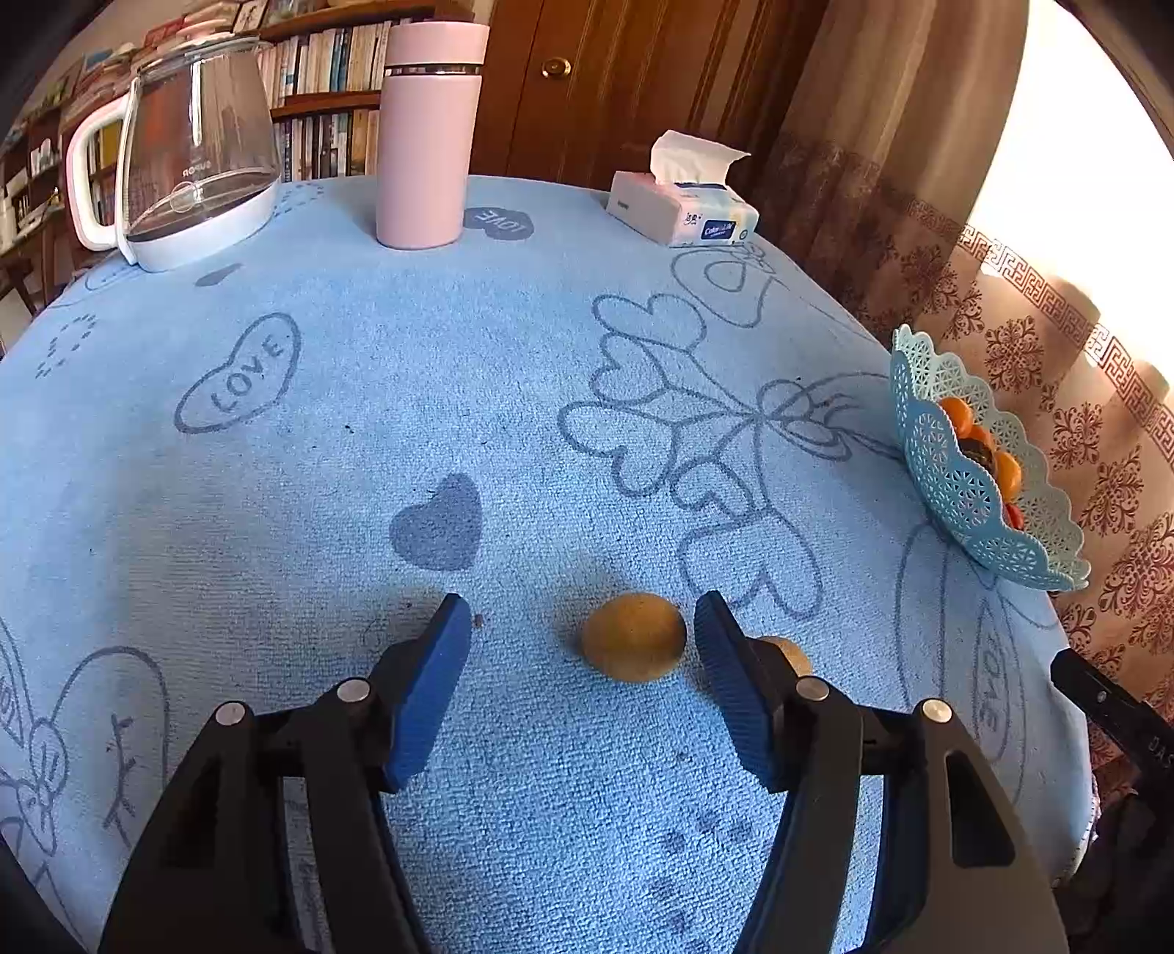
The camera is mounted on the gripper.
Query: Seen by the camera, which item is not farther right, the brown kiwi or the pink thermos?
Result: The pink thermos
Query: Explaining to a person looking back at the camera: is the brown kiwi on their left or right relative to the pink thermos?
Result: Left
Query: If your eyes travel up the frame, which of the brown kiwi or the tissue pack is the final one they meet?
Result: The tissue pack
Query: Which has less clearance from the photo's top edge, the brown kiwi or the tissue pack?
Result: The tissue pack
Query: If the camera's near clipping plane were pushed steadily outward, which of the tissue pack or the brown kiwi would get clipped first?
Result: The brown kiwi
